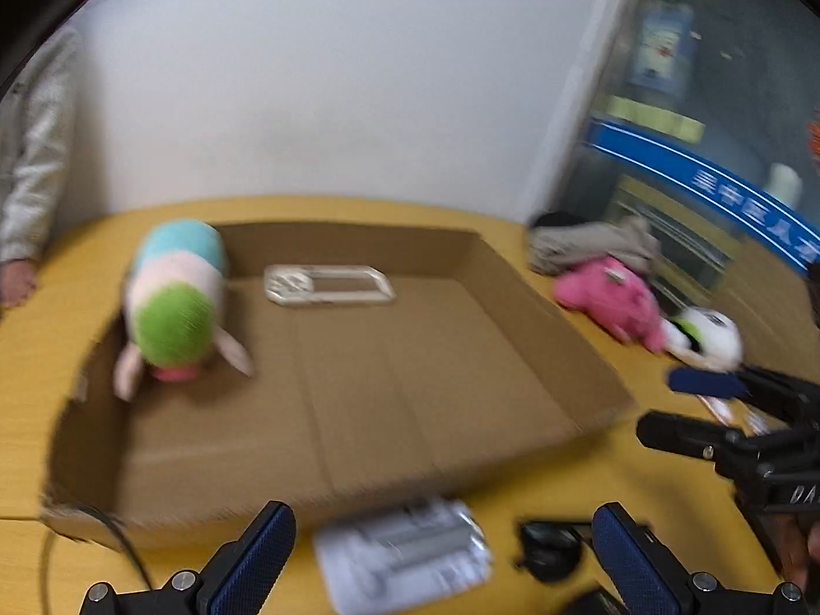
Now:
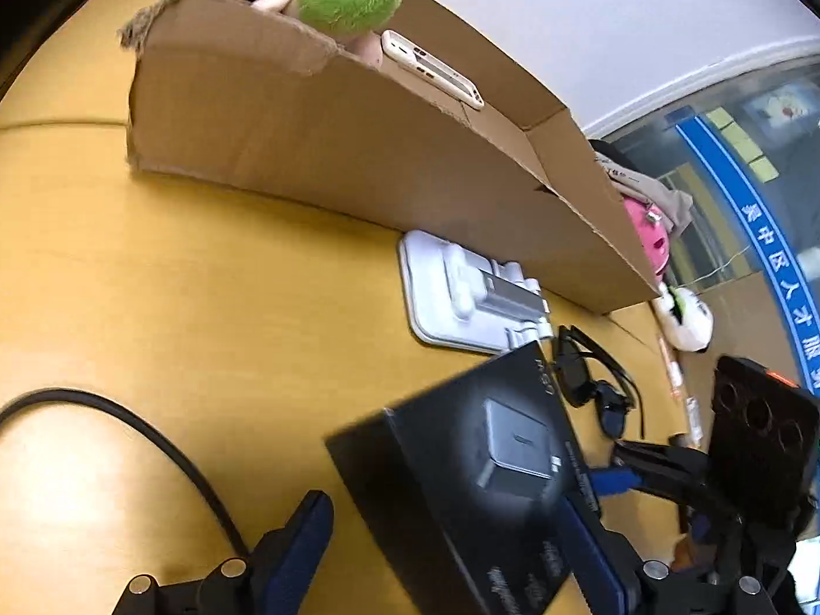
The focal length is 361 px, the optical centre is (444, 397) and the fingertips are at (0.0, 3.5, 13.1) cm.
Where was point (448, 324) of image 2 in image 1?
[366, 606]
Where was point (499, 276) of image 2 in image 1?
[413, 528]
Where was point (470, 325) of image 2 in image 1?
[389, 594]
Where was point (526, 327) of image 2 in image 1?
[457, 557]
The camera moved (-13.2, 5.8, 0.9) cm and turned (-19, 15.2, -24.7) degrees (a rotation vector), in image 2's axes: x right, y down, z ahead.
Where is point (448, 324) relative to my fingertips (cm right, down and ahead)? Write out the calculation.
Same point in image 1: (366, 606)
Lens distortion: too large to triangulate
Depth by eye ≈ 17.8 cm
Right of the camera = (x - centre x) · depth / focal length = (448 - 444) · 17.8 / 361 = 0.2 cm
Down from the camera = (y - centre y) · depth / focal length = (324 - 397) · 17.8 / 361 = -3.6 cm
From the fingertips = (right, down, depth) - fingertips = (0.2, -3.6, 17.8) - (0.0, 3.5, 13.1) = (0.2, -7.1, 4.7) cm
Between the fingers? no
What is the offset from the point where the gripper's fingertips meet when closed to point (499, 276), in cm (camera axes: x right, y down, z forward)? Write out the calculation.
Same point in image 1: (413, 528)
Lens distortion: small
Corrected for the turn = (413, 528) rotated by (19, -15.2, 24.7) degrees = (290, 365)
Shift in x = 290 - 499 = -209 px
Pixels from centre = 290 - 444 = -154 px
Depth = (focal length · move right - pixels from centre · move ahead) / shift = (361 · (-13.2) - (-154) · 0.9) / (-209) = (-4765.2 - (-138.6)) / (-209) = -4626.6 / (-209) = 22.1 cm
Right of the camera ≈ 3.6 cm
Down from the camera ≈ -7.8 cm
From the fingertips = (right, down, depth) - fingertips = (3.6, -7.8, 22.1) - (0.0, 3.5, 13.1) = (3.6, -11.3, 9.0) cm
Between the fingers? no
